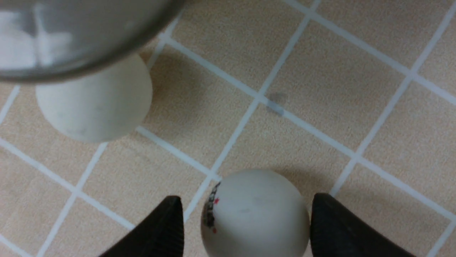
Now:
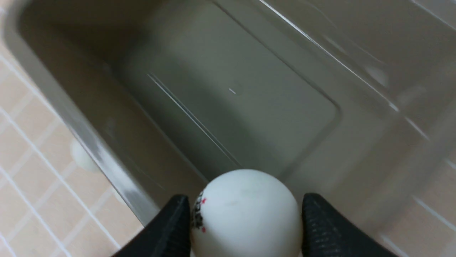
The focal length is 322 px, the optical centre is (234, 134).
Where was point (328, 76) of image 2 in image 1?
out of view
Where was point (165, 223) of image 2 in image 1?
on the gripper
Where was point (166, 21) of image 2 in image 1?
out of view
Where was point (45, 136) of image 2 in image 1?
out of view
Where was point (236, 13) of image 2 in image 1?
out of view
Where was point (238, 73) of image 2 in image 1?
out of view
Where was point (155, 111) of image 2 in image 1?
out of view
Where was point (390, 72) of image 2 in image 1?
out of view
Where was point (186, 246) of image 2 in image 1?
on the gripper
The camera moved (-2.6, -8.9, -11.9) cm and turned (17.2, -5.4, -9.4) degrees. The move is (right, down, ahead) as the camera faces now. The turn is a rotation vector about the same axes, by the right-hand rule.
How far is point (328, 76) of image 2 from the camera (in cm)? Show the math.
Same point in image 1: out of view, so can't triangulate
Depth by eye ≈ 28.5 cm
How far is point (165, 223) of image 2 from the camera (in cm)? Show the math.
Same point in image 1: it moves with the camera, so can't triangulate
Depth by eye ≈ 9.4 cm
